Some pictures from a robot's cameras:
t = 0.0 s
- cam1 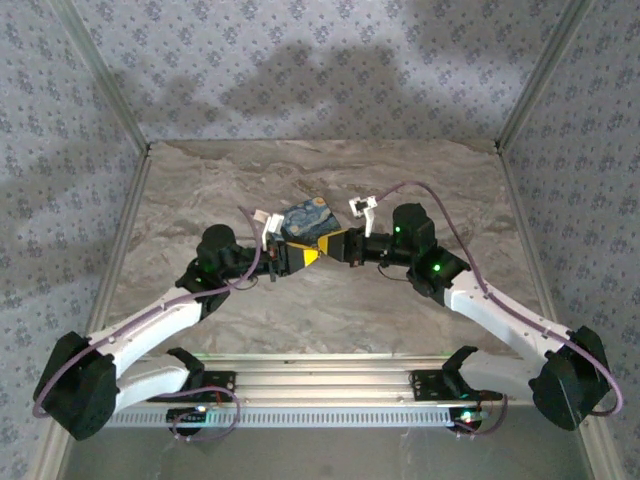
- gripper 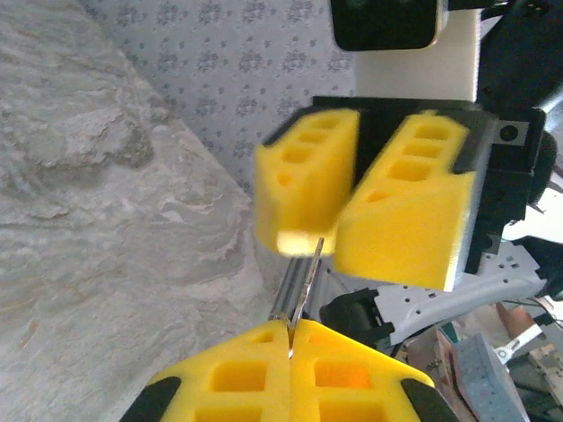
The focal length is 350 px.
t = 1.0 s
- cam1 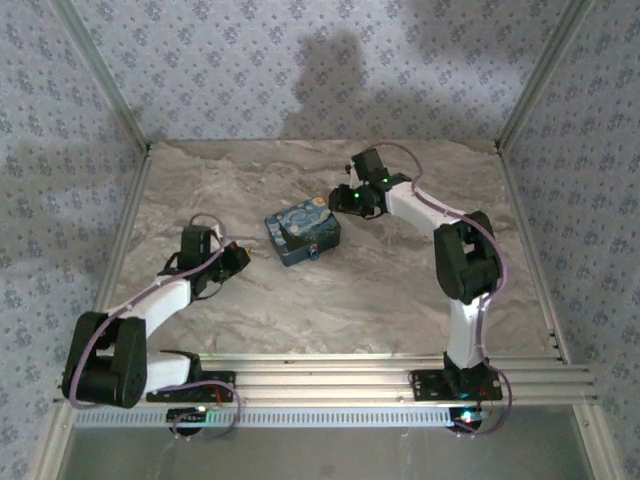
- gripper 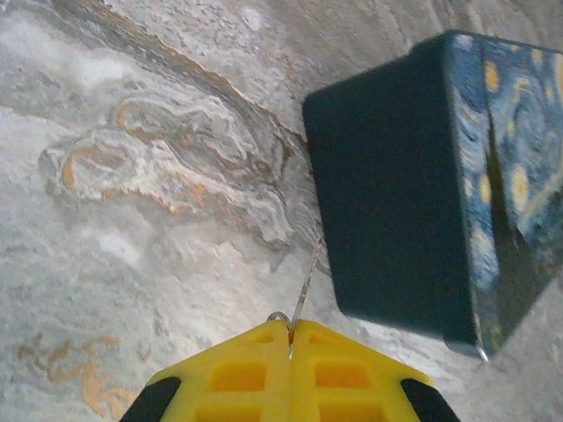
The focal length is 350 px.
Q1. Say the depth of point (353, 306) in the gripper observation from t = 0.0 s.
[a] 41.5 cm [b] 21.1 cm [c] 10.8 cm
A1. [a]

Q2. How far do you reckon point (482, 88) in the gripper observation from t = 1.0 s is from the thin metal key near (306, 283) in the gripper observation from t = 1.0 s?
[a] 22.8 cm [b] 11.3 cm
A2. [b]

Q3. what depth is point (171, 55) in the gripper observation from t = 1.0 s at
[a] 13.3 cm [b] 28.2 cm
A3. [a]

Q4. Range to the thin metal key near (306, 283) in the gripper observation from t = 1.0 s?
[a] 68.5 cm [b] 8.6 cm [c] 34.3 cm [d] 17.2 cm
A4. [d]

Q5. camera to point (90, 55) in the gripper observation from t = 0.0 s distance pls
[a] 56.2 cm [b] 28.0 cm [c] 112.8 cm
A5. [a]

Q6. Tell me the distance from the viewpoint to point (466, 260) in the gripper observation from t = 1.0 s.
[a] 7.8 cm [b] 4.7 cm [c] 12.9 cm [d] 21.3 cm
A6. [c]

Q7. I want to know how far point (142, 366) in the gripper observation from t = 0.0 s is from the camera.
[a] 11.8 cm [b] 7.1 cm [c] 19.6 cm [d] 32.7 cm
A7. [d]

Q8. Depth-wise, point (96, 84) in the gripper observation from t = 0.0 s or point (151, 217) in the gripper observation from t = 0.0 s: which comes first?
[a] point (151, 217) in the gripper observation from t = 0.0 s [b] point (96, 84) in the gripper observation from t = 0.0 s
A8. [a]

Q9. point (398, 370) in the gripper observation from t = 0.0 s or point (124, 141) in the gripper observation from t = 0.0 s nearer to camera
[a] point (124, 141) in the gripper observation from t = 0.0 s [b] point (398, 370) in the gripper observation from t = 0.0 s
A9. [b]

